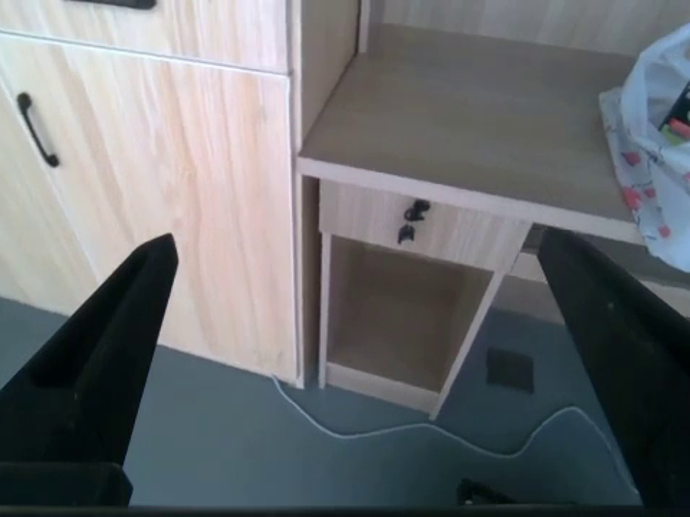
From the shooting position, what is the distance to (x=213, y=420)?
1.070 meters

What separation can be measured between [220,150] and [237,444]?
2.305ft

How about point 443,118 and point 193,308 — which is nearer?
point 443,118

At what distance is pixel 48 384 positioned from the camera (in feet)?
0.258

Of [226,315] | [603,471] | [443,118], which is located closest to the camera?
[443,118]

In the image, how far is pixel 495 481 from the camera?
1020mm

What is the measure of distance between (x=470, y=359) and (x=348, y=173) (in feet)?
2.459

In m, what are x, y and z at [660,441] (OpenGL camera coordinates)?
(0.057, -0.033, -0.088)

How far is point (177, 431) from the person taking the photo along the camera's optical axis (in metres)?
1.048

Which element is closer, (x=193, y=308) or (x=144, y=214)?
(x=144, y=214)

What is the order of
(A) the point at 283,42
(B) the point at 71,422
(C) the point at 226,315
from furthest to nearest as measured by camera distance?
(C) the point at 226,315, (A) the point at 283,42, (B) the point at 71,422

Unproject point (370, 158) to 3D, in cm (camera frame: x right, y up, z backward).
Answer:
(3.3, 13.2, -63.0)

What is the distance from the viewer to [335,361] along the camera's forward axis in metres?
1.055

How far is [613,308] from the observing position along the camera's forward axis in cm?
10.2

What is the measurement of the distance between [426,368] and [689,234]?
0.618 meters

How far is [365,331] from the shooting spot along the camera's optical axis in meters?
1.107

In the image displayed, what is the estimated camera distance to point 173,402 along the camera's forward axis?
1.088 m

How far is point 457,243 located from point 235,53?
387mm

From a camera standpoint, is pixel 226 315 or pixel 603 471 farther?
pixel 603 471

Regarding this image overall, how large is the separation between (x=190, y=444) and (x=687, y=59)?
1.140 m

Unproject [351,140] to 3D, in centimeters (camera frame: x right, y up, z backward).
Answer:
(0.8, 16.3, -65.4)

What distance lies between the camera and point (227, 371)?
1146 mm

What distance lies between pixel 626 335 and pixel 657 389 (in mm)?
13
